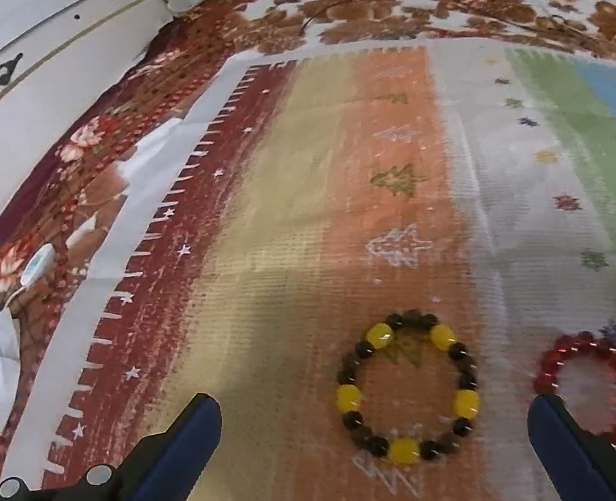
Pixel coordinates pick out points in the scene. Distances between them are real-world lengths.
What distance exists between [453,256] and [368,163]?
4.78 inches

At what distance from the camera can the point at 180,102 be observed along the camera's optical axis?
1.662ft

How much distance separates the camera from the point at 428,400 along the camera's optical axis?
170 millimetres

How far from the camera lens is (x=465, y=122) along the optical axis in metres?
0.33

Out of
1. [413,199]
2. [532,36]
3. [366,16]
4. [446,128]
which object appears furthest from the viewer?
[366,16]

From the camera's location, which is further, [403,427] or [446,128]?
[446,128]

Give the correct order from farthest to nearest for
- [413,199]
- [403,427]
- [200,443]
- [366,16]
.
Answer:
[366,16] > [413,199] > [403,427] > [200,443]

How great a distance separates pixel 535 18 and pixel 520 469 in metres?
0.82

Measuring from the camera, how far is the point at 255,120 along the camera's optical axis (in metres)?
0.42

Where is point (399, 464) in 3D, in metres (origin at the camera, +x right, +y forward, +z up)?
(0.040, 0.151, -0.099)

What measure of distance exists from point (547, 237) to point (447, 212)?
0.07 meters

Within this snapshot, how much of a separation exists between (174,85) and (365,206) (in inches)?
18.38

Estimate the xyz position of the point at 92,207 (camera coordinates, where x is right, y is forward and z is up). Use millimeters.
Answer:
(-244, 372, 54)

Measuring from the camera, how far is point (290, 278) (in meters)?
0.25

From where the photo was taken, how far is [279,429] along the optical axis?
177mm

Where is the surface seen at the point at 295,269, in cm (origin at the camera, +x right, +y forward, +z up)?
(-0.8, 24.9, -1.3)

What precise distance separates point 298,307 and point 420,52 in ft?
1.44

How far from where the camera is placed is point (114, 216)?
34.9cm

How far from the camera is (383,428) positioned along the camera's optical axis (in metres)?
0.17

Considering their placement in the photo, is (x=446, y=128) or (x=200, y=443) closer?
(x=200, y=443)

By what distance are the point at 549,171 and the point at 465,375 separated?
0.669 ft

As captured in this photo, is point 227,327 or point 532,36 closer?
point 227,327

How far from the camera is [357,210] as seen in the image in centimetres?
27.5
